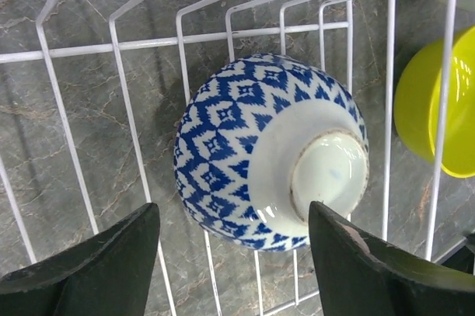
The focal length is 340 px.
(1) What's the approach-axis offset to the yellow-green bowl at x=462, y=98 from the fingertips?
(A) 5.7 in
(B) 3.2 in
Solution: (A)
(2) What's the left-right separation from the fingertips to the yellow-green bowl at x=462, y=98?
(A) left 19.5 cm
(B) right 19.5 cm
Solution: (B)
